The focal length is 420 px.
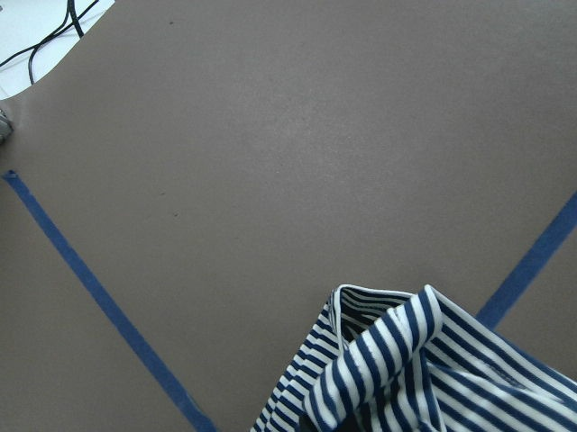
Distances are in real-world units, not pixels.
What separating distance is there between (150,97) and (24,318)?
0.188m

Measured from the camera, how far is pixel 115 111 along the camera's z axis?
0.339m

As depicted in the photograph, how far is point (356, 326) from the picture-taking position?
0.216 meters

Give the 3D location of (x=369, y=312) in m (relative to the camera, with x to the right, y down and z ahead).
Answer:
(0.041, 0.051, 0.215)

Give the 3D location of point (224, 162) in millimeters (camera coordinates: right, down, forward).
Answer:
(-45, -36, 289)

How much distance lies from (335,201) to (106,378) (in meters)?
0.181

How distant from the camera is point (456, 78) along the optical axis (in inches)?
10.13

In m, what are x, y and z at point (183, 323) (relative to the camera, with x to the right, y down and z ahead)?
(-0.066, 0.067, 0.258)

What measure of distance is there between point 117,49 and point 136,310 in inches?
9.21

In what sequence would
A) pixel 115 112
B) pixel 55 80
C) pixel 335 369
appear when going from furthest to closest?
pixel 55 80 > pixel 115 112 > pixel 335 369

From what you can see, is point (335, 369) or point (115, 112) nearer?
point (335, 369)

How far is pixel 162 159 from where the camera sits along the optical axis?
30.7 centimetres

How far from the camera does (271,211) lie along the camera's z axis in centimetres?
26.5

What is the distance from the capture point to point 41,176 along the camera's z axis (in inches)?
13.39

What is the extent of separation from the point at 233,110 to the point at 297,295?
0.474 ft

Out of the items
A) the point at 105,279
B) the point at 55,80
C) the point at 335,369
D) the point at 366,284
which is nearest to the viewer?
the point at 335,369

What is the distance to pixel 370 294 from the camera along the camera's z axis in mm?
213

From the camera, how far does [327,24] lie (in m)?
0.303

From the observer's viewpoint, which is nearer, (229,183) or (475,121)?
(475,121)

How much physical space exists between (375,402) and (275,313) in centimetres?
7.6

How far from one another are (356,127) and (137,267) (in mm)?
173

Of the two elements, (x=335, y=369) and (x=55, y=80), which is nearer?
(x=335, y=369)

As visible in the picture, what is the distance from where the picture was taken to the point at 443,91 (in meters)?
0.257
